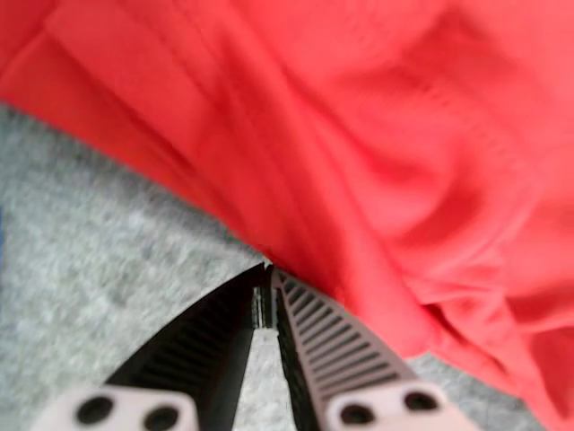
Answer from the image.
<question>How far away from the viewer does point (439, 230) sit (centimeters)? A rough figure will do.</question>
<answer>12 cm</answer>
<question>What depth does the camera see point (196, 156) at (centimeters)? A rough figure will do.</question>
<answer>11 cm</answer>
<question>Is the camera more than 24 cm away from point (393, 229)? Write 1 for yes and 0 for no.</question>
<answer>0</answer>
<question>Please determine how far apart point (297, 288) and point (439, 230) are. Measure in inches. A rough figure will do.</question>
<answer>2 in</answer>
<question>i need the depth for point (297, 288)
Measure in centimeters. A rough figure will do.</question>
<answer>11 cm</answer>
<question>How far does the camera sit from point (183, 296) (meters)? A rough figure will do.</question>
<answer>0.13 m</answer>
